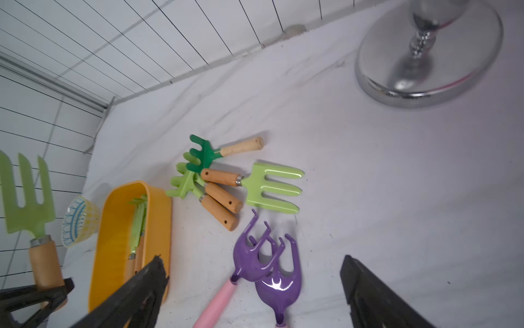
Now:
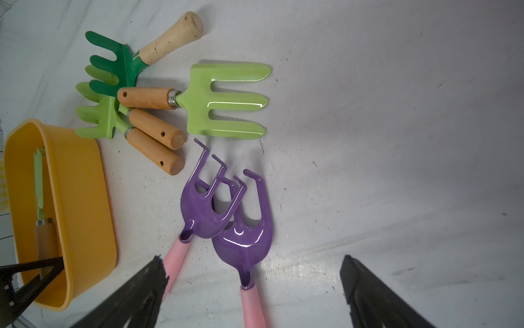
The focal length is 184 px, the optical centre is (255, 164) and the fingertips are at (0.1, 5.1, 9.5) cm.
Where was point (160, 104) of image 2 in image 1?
[230, 182]
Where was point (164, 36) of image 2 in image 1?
[240, 145]
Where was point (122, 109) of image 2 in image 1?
[199, 181]
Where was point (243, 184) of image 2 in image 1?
[283, 244]
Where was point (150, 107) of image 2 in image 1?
[221, 183]
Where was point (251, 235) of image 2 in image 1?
[286, 282]
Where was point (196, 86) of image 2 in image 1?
[255, 175]
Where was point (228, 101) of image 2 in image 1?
[275, 187]
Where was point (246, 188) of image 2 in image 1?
[284, 247]
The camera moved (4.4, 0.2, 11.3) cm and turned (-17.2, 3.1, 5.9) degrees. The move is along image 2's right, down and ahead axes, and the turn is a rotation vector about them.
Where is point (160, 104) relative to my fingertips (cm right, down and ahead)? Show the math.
Same point in image 1: (230, 182)
Lens distortion: small
With the camera's turn undone = (230, 182) rotated by (17.2, -3.1, -5.9) degrees = (218, 129)
Parallax in x = 218 - 160 = 58 px
Pixels from centre = 218 - 255 = -37 px
Depth = (focal length * move right - pixels from centre * move ahead) / parallax = (184 * 4.4 - (-37) * 11.3) / 58 = (809.6 - (-418.1)) / 58 = 1227.7 / 58 = 21.2 cm
Right of the camera ~ -10.9 cm
Down from the camera ~ -6.4 cm
Offset = (right, down, depth) - fingertips = (-10.9, -6.4, 21.2) - (0.1, 5.1, 9.5) = (-11.0, -11.5, 11.7) cm
Between the fingers? no
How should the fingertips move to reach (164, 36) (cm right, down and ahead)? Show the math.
Same point in image 1: (240, 145)
Lens distortion: small
With the camera's turn undone = (240, 145) rotated by (17.2, -3.1, -5.9) degrees = (223, 88)
Parallax in x = 223 - 164 = 59 px
Pixels from centre = 223 - 255 = -32 px
Depth = (focal length * move right - pixels from centre * move ahead) / parallax = (184 * 4.4 - (-32) * 11.3) / 59 = (809.6 - (-361.6)) / 59 = 1171.2 / 59 = 19.9 cm
Right of the camera ~ -9.8 cm
Down from the camera ~ -12.9 cm
Offset = (right, down, depth) - fingertips = (-9.8, -12.9, 19.9) - (0.1, 5.1, 9.5) = (-9.9, -18.0, 10.4) cm
Between the fingers? no
